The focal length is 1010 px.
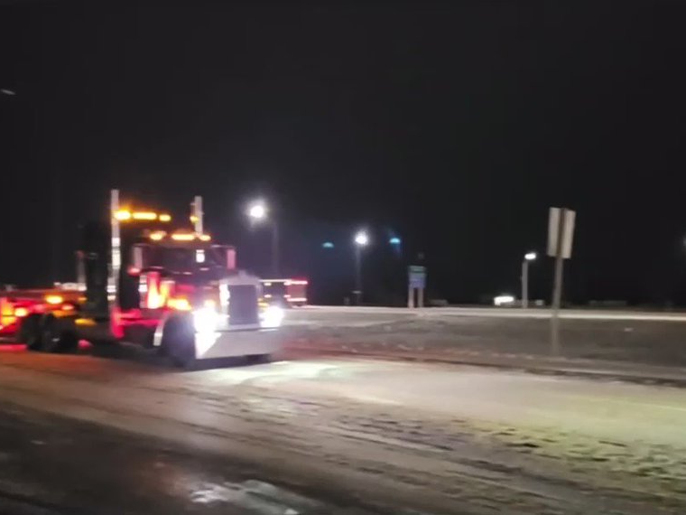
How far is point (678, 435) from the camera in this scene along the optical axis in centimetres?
1191

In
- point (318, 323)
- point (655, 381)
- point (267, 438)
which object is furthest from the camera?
point (318, 323)

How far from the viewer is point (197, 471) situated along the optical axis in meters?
10.0

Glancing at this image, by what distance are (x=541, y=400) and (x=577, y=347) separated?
1144 cm

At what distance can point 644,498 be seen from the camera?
8.78 meters

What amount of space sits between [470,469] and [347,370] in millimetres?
9943

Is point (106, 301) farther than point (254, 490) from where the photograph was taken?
Yes

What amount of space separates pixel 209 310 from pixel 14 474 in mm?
10829

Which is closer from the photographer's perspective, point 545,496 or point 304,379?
point 545,496

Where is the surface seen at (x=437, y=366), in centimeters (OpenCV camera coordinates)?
(196, 226, 2097)

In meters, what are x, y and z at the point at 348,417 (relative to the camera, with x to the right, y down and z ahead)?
(0.08, 2.14, 13.45)

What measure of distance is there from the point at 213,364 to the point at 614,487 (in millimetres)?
13318

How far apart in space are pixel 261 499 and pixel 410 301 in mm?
44203

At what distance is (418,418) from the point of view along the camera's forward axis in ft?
43.6

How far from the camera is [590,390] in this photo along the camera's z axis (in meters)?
16.5

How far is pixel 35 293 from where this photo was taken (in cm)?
2797

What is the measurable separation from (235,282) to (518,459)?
11.4m

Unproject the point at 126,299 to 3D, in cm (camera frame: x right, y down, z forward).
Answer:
(-492, 96, 2283)

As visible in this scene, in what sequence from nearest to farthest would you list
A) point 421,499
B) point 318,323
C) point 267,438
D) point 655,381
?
point 421,499
point 267,438
point 655,381
point 318,323

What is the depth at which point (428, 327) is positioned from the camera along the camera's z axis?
32984mm

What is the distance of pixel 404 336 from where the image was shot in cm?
3016

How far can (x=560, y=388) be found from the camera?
55.5 ft
